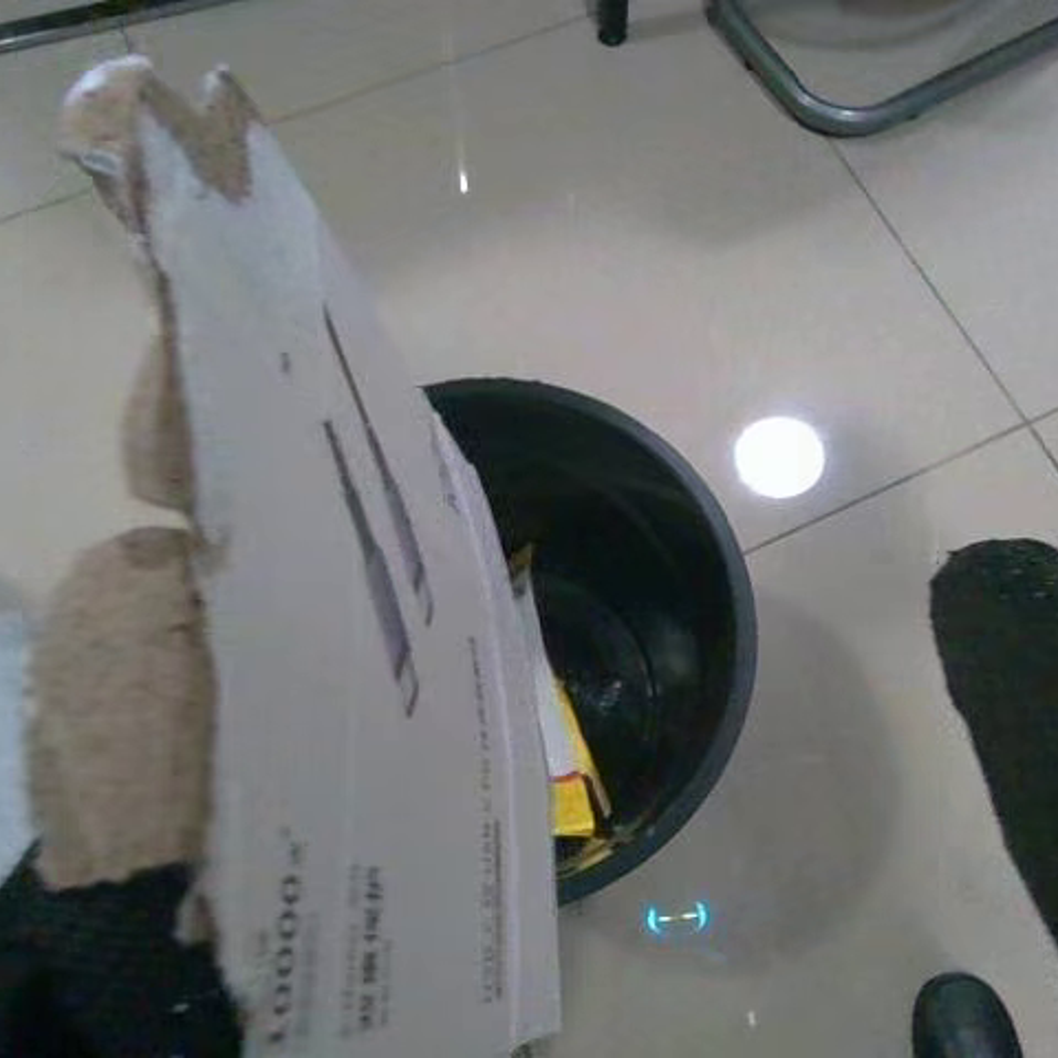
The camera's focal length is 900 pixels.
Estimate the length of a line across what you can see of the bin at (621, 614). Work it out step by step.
True size ≈ 21.2 cm
Edges: (562, 388), (678, 829)
Apparent size = √((678 - 562)² + (829 - 388)²) = 456 px
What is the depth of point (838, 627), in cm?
66.3
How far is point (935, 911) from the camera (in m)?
0.589
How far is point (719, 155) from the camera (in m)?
0.809
